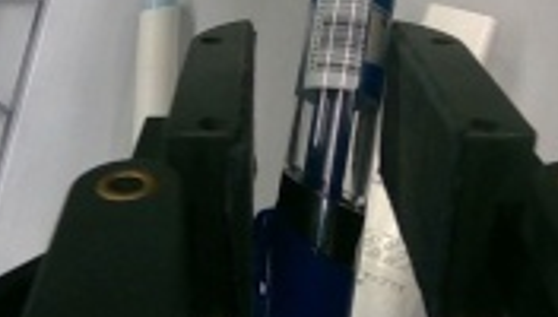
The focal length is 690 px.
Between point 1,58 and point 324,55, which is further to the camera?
point 1,58

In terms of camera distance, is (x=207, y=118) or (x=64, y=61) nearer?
(x=207, y=118)

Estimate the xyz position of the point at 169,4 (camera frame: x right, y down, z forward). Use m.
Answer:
(-0.035, -0.049, 0.214)

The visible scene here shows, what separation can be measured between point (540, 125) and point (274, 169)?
0.244 ft

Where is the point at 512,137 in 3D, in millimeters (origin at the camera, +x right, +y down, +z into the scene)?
(23, -2, 69)

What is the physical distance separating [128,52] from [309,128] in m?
0.151

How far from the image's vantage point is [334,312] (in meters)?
0.084

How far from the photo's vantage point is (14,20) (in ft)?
0.734

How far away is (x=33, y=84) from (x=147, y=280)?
0.185m

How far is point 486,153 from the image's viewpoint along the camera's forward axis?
0.070 meters

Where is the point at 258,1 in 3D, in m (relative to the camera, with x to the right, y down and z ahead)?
(-0.007, -0.051, 0.218)

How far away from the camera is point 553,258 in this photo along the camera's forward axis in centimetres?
6.3

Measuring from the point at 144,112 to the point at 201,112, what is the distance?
0.124 metres

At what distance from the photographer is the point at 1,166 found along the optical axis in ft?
0.737

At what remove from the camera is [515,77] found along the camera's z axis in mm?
191

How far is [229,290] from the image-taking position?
0.267 feet

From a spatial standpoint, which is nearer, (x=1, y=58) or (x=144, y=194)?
(x=144, y=194)

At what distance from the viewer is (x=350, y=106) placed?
87 mm

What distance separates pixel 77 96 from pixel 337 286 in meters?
0.163

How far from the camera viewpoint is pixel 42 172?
0.221 meters

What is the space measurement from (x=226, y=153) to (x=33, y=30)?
0.179 m
